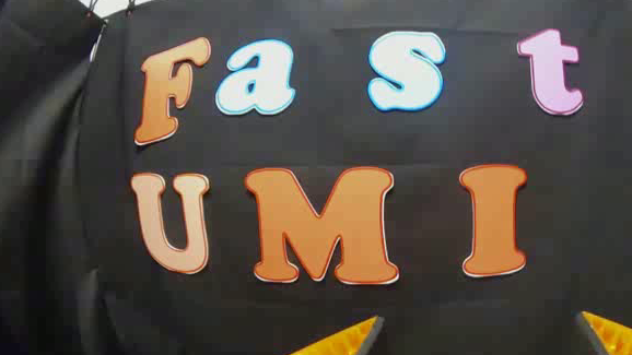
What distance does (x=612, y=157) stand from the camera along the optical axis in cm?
66.7

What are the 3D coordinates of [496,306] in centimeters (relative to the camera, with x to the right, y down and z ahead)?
(38.3, 34.6, 69.0)

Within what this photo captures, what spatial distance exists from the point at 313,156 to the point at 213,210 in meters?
0.296

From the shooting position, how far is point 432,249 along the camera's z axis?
0.739 metres

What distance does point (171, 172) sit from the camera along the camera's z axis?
3.030ft

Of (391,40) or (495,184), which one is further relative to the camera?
(391,40)

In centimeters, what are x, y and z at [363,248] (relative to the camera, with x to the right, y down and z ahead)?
(9.8, 17.7, 77.1)

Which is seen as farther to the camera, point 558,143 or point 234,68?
point 234,68

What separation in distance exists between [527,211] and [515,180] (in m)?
0.088

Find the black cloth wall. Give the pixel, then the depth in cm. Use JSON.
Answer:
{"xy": [422, 314], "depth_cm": 72.7}

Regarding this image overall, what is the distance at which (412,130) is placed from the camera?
0.788 meters

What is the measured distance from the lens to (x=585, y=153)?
0.687 meters

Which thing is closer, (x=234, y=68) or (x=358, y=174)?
(x=358, y=174)

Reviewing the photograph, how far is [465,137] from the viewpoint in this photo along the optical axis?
0.759 metres

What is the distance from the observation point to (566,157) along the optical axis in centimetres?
69.7

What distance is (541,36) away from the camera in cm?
75.9

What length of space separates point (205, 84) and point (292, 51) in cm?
26.4

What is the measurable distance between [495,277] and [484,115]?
44.2 centimetres
